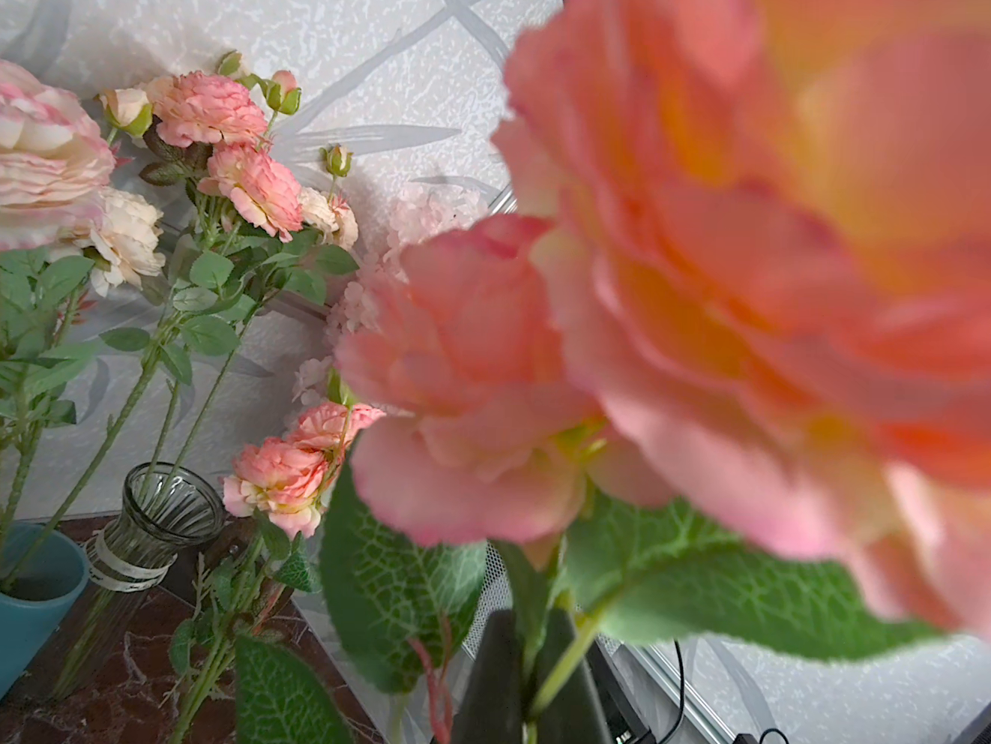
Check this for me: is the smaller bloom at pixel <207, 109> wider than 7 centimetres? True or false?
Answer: false
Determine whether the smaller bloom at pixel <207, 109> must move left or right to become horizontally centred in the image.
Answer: right
